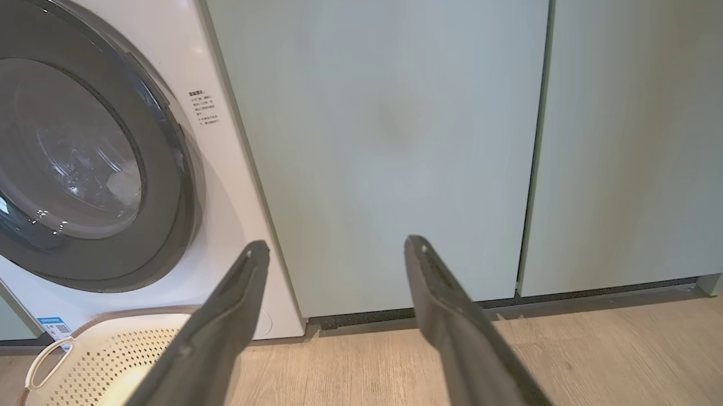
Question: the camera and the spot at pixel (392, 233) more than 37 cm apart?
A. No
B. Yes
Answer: B

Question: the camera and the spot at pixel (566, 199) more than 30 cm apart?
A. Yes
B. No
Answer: A

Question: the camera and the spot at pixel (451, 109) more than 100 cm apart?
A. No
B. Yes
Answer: A

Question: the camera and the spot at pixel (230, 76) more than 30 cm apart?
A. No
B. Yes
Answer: B

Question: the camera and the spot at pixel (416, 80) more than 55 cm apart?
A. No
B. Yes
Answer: A

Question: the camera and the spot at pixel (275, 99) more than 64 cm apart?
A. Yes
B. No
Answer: B

